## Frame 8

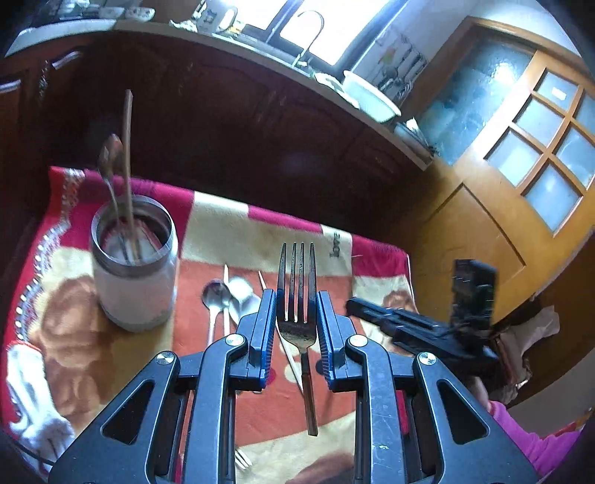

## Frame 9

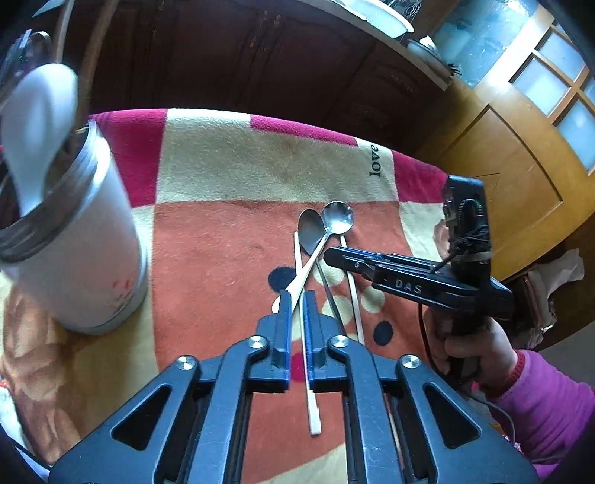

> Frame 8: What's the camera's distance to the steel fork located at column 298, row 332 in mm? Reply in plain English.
I'd estimate 112 mm.
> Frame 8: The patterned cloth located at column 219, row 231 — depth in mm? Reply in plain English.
I'd estimate 352 mm.
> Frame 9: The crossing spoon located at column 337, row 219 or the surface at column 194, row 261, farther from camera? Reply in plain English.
The crossing spoon located at column 337, row 219 is the more distant one.
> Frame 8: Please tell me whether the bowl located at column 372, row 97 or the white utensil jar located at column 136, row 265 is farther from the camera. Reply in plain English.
The bowl is the farther one.
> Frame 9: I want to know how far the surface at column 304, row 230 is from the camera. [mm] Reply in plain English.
Estimated at 251 mm.
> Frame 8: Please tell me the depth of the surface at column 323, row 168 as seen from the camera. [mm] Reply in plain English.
Its depth is about 1083 mm.
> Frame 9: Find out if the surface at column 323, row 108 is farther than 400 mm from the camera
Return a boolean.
true
